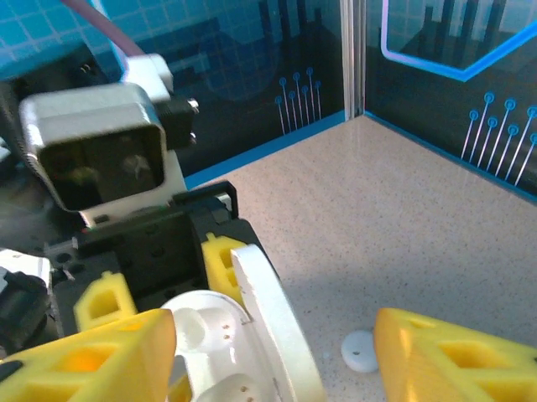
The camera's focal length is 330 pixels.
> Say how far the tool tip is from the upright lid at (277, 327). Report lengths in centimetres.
0.5 cm
